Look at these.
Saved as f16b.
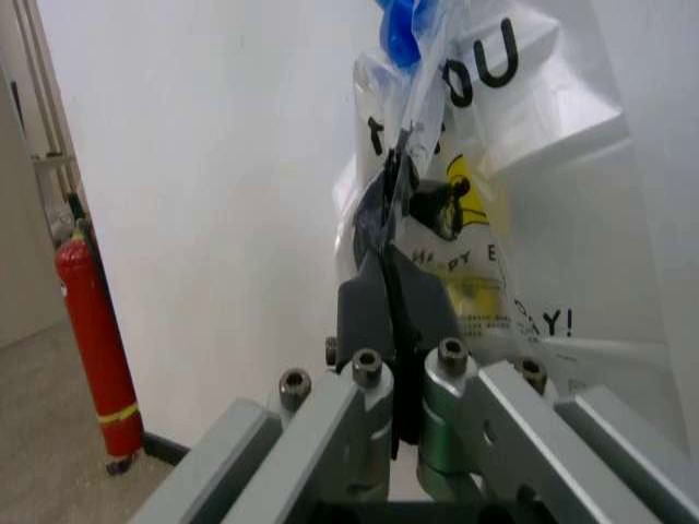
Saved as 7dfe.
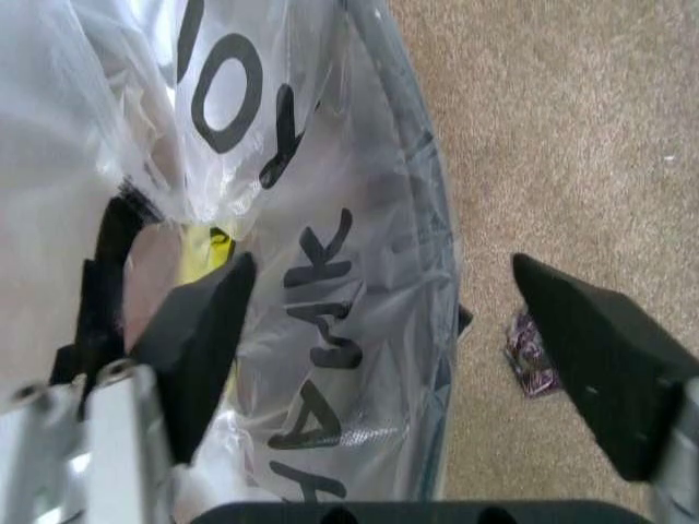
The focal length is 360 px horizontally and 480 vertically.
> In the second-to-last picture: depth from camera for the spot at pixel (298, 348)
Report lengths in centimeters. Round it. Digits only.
59
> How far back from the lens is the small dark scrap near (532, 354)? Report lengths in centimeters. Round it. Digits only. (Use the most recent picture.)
32
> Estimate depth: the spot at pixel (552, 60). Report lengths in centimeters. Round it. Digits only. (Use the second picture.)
33
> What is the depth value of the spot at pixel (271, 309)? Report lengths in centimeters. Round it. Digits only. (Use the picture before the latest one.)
60
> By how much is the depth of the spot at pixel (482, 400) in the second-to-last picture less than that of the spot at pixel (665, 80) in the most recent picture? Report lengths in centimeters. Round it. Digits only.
24
